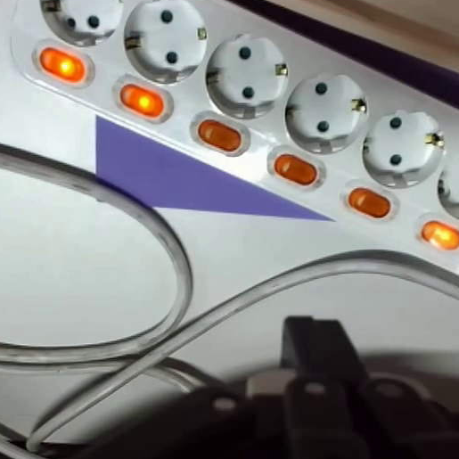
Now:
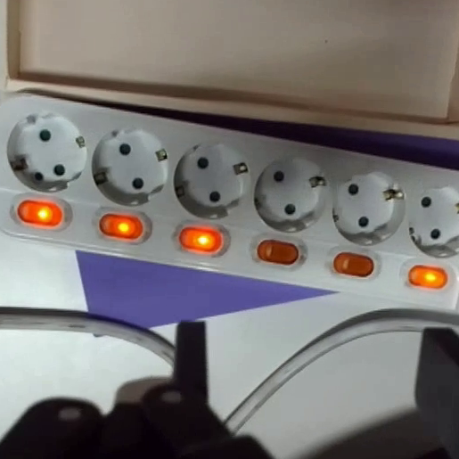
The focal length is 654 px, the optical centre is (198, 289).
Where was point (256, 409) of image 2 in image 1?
[235, 312]
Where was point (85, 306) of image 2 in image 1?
[93, 168]
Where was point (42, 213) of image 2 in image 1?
[64, 65]
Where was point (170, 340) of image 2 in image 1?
[171, 224]
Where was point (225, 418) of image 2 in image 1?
[203, 313]
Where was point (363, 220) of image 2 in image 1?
[395, 158]
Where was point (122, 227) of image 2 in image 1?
[143, 102]
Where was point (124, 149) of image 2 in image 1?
[166, 16]
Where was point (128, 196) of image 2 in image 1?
[157, 70]
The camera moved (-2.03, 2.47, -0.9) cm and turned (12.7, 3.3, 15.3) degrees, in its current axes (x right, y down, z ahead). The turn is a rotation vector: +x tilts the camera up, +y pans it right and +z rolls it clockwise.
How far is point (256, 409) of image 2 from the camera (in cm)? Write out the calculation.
Same point in image 1: (235, 312)
Lens distortion: small
Corrected for the turn = (235, 312) rotated by (-12.7, -3.3, -15.3) degrees = (223, 453)
Disparity in y = 453 - 409 = 44 px
Pixels from centre = 453 - 289 = 164 px
Depth = (focal length * move down - pixels from centre * move ahead) / disparity = (654 * 2.47 - 164 * (-0.9)) / 44 = (1615.38 - (-147.6)) / 44 = 1762.98 / 44 = 40.1 cm
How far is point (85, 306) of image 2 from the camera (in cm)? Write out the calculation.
Same point in image 1: (93, 168)
Lens distortion: small
Corrected for the turn = (93, 168) rotated by (-12.7, -3.3, -15.3) degrees = (47, 349)
Disparity in y = 349 - 306 = 43 px
Pixels from centre = 349 - 289 = 60 px
Depth = (focal length * move down - pixels from centre * move ahead) / disparity = (654 * 2.47 - 60 * (-0.9)) / 43 = (1615.38 - (-54)) / 43 = 1669.38 / 43 = 38.8 cm
